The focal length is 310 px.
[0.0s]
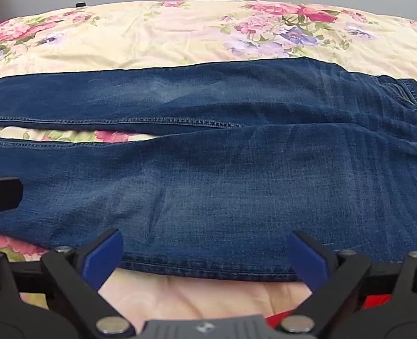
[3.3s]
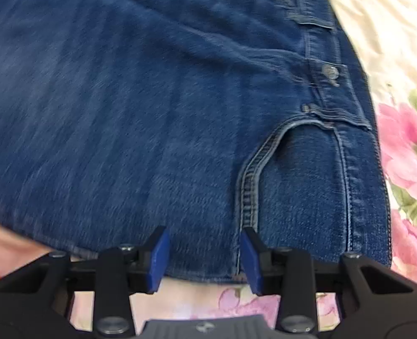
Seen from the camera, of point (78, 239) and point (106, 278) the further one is point (78, 239).
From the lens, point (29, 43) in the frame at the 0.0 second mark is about 703 mm away.
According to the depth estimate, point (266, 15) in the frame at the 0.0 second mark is 771 mm from the camera.
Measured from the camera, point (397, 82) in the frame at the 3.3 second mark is 310 mm away.
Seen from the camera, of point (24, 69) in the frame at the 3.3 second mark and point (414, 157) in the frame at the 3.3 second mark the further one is point (414, 157) in the frame at the 3.3 second mark.
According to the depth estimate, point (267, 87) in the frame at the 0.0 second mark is 512 mm from the camera.
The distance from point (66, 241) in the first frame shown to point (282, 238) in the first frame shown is 227 mm.
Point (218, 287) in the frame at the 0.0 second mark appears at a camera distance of 299 mm.
